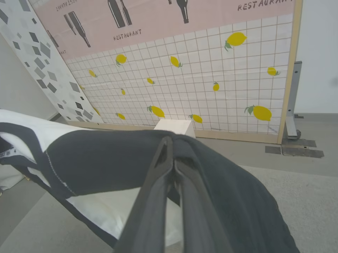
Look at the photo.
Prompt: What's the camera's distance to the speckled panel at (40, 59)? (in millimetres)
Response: 1184 millimetres

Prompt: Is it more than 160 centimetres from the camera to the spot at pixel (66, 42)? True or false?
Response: False

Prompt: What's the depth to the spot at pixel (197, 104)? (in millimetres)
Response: 932 millimetres

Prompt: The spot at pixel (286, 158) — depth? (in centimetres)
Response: 80.9 centimetres

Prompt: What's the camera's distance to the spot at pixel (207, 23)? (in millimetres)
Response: 664 millimetres

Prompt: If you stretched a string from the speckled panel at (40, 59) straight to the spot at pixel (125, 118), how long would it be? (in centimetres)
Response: 71.7 centimetres

